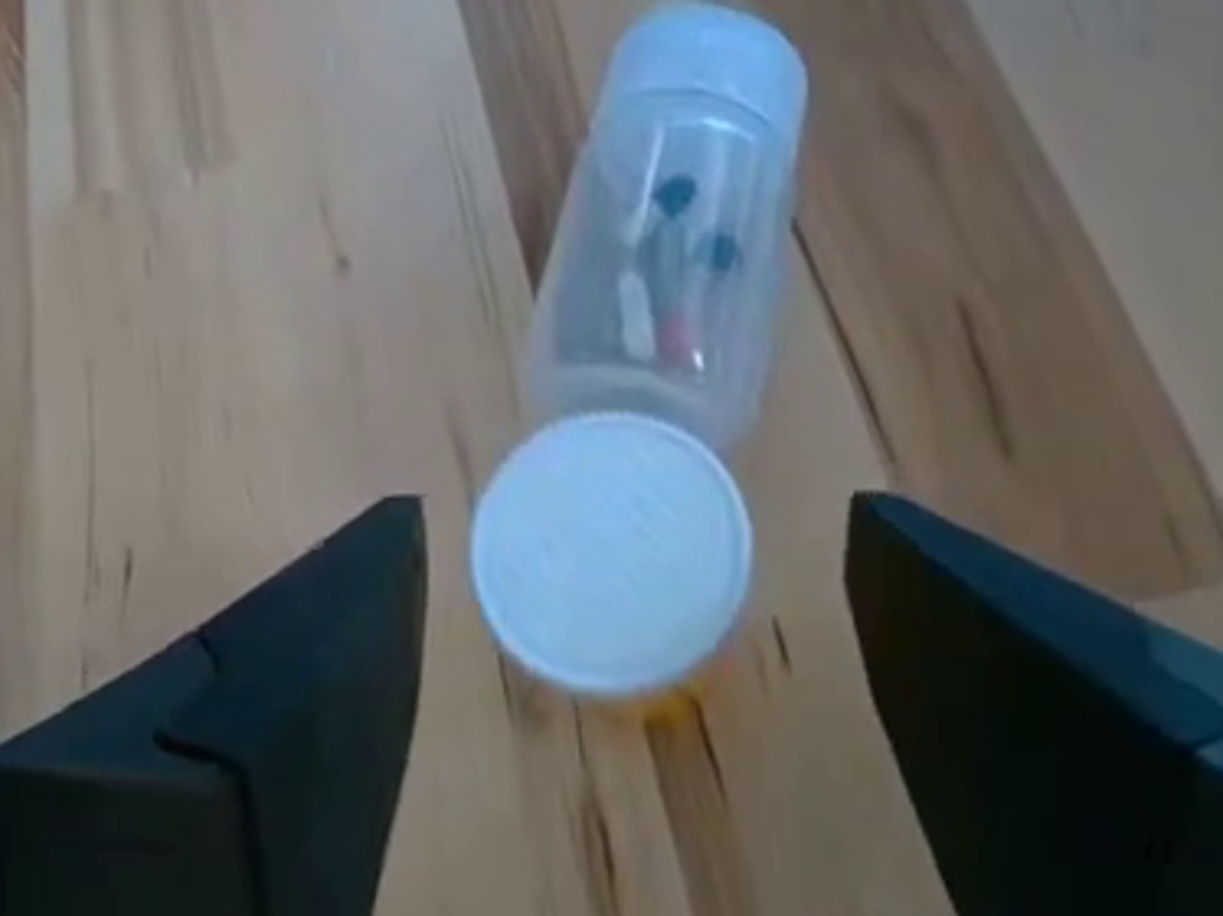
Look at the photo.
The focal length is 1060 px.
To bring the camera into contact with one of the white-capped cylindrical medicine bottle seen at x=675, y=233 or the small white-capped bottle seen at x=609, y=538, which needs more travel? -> the white-capped cylindrical medicine bottle
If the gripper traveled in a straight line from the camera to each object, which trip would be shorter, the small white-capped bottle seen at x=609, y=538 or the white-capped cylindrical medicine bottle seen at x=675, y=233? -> the small white-capped bottle
